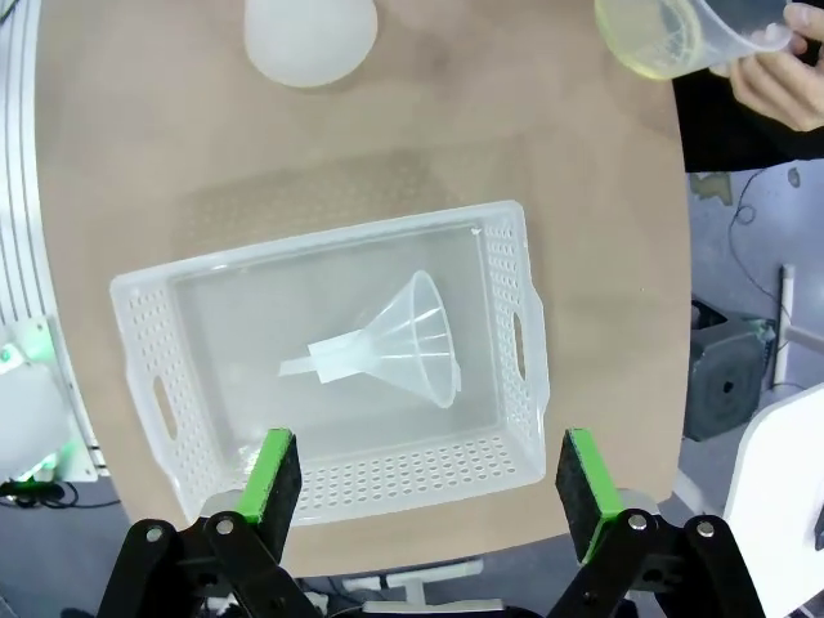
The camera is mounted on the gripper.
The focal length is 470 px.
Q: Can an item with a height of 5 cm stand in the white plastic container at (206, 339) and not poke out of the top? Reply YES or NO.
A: YES
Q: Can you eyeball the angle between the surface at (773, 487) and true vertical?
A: approximately 89°
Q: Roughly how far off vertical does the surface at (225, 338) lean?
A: approximately 89°
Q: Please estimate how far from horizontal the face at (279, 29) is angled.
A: approximately 0°
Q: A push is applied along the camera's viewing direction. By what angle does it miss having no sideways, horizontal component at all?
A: approximately 13°
